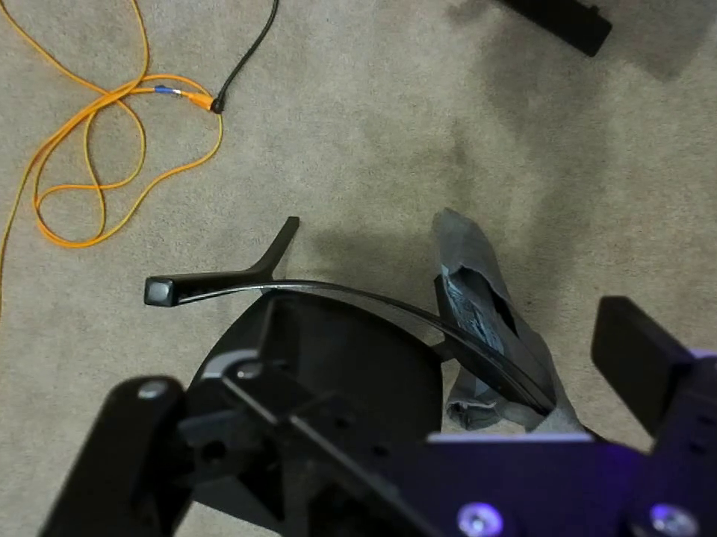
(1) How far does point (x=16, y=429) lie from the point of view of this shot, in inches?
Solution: 57.4 in
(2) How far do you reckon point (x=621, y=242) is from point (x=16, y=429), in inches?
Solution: 65.3 in
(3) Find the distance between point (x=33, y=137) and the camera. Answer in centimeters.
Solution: 130.3 cm
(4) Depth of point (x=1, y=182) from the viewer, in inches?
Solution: 52.2 in
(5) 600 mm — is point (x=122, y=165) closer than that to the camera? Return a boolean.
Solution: false
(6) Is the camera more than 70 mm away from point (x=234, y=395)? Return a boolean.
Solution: true
